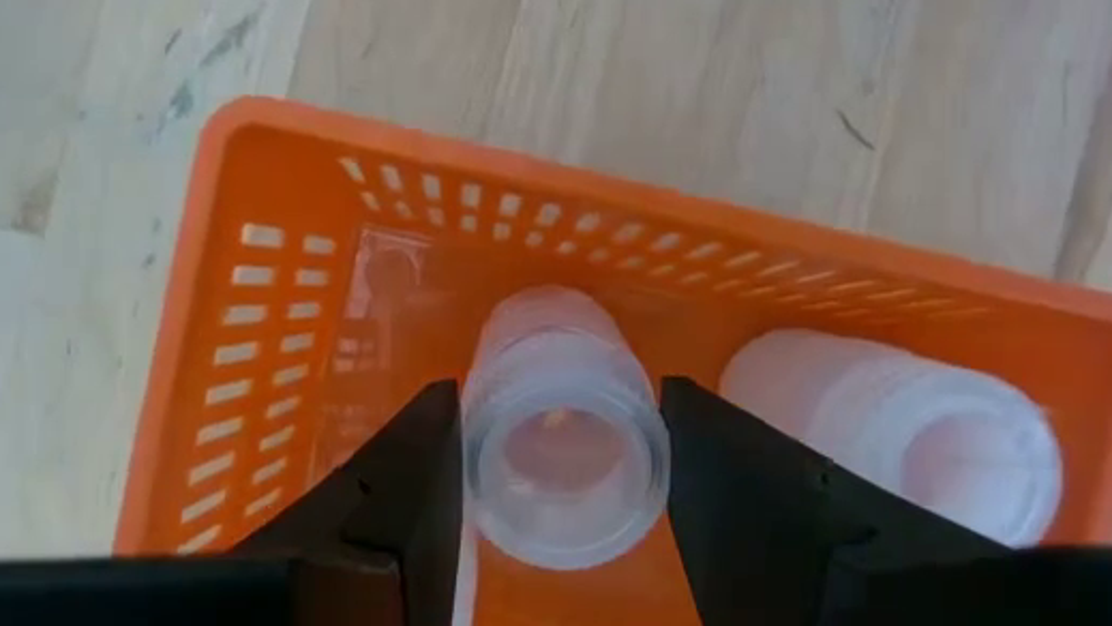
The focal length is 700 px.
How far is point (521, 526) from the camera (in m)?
0.103
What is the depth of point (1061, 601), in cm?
3.8
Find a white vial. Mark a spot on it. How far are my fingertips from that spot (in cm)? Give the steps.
Where the fingertips would meet: pixel (560, 402), depth ≈ 11.0 cm
White vial: pixel (922, 423), depth ≈ 10.7 cm
Forward = object depth − fingertip depth = 10.7 − 11.0 = -0.3 cm
Right of the fingertips ≈ 5.6 cm
Down from the fingertips ≈ 0.3 cm
Straight-line distance = √(forward² + right² + down²) = √((-0.3)² + 5.6² + 0.3²) = 5.6 cm
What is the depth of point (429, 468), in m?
0.074
